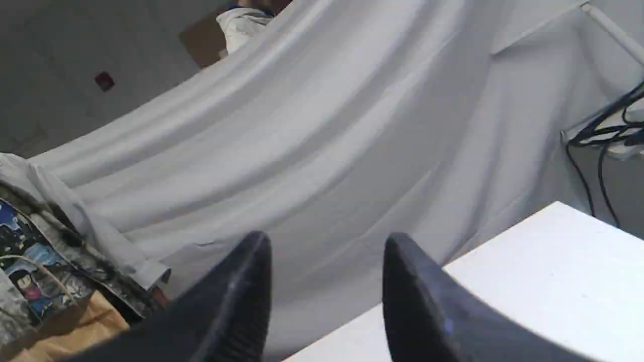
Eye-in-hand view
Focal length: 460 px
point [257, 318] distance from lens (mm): 100
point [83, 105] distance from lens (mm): 2745
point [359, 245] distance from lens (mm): 853
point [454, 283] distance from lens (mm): 88
